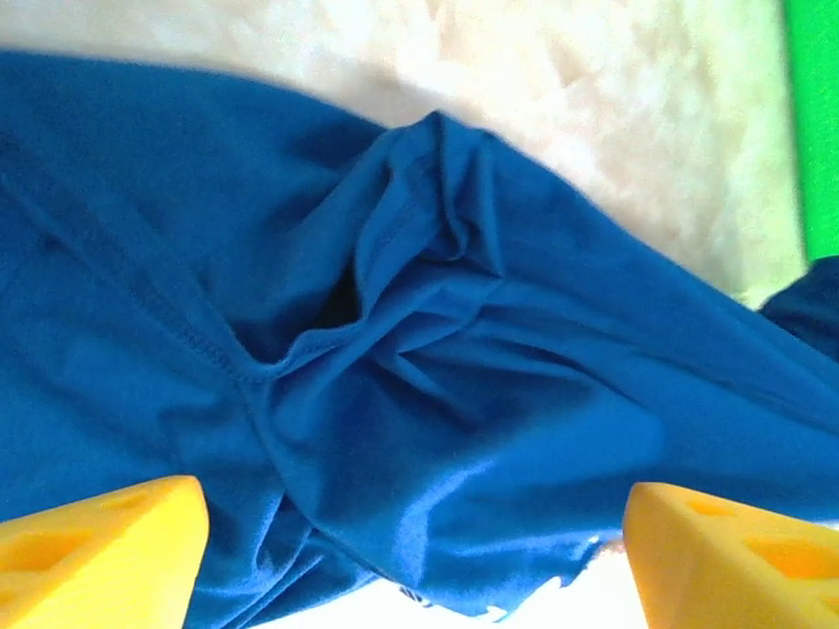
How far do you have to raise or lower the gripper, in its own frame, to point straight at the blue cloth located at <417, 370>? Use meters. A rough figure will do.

down by 0.04 meters

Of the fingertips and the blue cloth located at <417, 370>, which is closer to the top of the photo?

the blue cloth located at <417, 370>

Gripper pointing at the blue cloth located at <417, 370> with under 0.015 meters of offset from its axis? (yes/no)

no

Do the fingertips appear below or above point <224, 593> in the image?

above

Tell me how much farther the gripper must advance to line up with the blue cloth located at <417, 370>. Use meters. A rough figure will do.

approximately 0.11 meters

